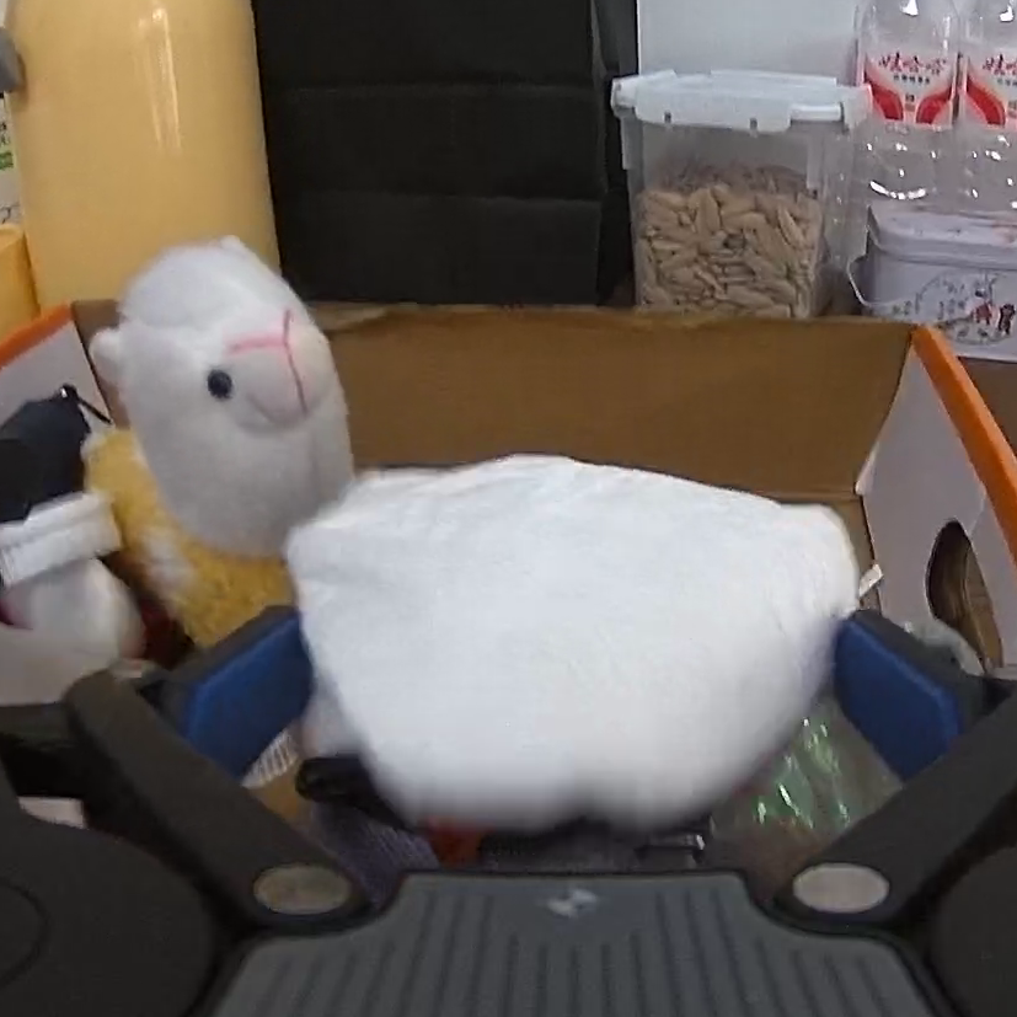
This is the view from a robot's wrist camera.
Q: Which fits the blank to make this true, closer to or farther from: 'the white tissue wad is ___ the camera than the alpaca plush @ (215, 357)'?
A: Closer to
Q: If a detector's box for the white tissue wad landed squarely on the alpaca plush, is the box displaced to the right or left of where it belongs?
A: Left
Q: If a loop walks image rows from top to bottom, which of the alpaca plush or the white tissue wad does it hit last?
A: The white tissue wad
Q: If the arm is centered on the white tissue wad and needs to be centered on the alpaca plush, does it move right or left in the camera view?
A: Left
